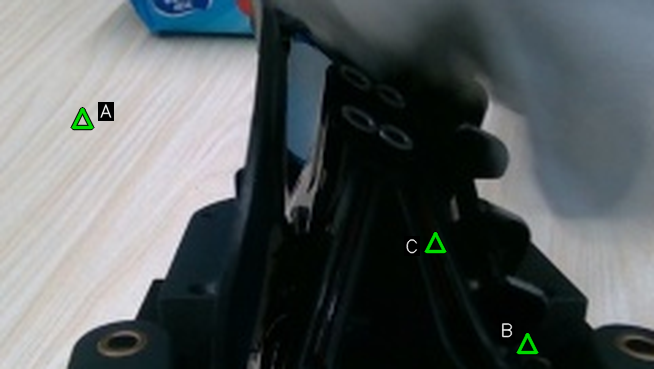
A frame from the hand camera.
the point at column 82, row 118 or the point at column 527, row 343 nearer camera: The point at column 527, row 343
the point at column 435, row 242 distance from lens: 7 cm
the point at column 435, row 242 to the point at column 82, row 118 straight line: 27 cm
